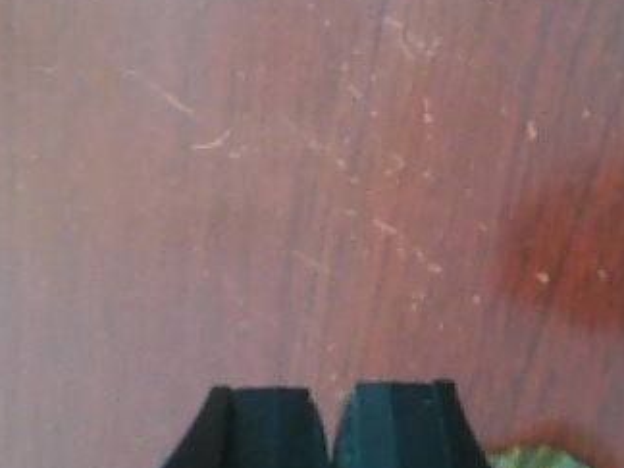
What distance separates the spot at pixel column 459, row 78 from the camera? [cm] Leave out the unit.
15.9
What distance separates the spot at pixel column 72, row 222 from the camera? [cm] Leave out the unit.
20.6
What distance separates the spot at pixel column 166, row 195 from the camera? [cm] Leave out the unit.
19.4
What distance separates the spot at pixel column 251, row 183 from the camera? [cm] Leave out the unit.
18.4
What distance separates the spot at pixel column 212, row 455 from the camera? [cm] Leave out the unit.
9.9
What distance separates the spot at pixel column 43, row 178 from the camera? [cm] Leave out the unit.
20.6
